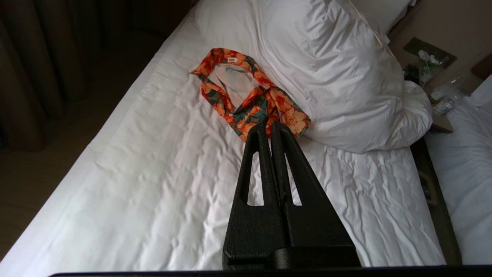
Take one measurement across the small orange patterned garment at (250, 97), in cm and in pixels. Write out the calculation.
True size ≈ 20.8 cm
Edges: (226, 120), (270, 79)
Size in pixels = sqrt((270 - 226)^2 + (120 - 79)^2) = 60 px
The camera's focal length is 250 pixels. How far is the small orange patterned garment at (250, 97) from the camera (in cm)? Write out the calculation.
Depth = focal length * true size / size in pixels = 250 * 20.8 / 60 = 86.7 cm
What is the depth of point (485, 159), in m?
1.309
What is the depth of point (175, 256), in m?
0.569
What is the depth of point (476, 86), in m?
1.694
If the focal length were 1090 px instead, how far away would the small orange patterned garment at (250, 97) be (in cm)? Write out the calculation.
Depth = focal length * true size / size in pixels = 1090 * 20.8 / 60 = 377.9 cm
